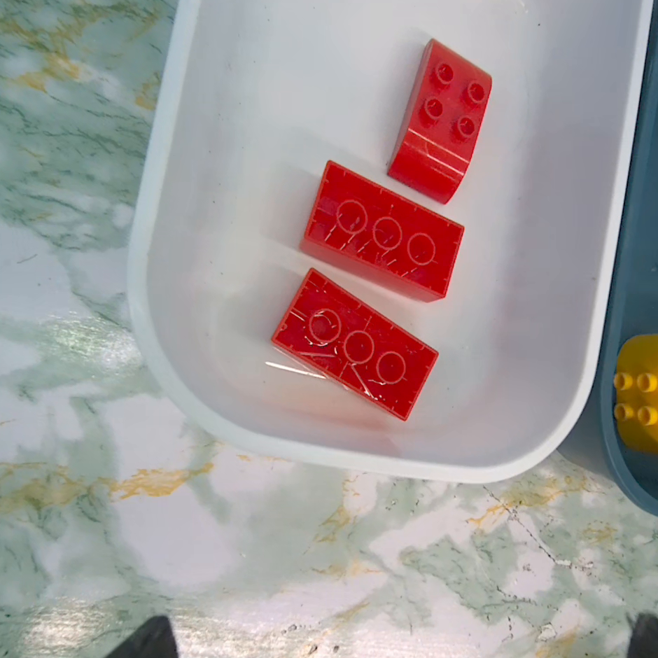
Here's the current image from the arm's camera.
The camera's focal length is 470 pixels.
Q: In the real world, how long is the red lego brick @ (335, 334) in cm?
A: 6.4 centimeters
Q: What's the actual width across the red lego brick @ (335, 334) in cm?
A: 3.2 centimeters
Q: So how far away from us is the white tub in this picture in cm?
A: 20.5 centimeters
